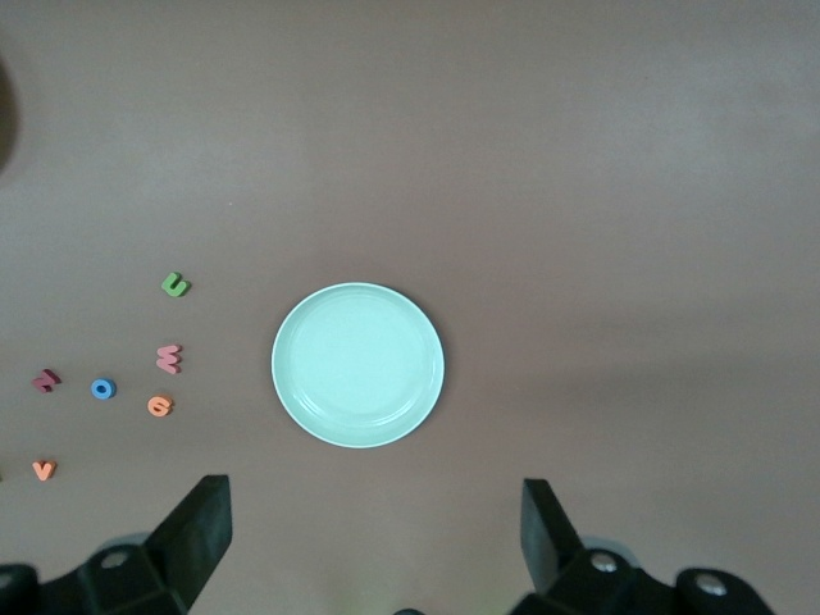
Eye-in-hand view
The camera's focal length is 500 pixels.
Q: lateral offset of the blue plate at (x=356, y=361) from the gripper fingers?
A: Left: 2.1 inches.
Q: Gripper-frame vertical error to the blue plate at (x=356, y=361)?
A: Down: 2.1 inches.
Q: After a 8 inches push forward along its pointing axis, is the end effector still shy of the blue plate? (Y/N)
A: Y.
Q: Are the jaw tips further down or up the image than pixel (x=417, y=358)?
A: Down.
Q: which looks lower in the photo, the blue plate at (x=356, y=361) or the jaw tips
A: The jaw tips.
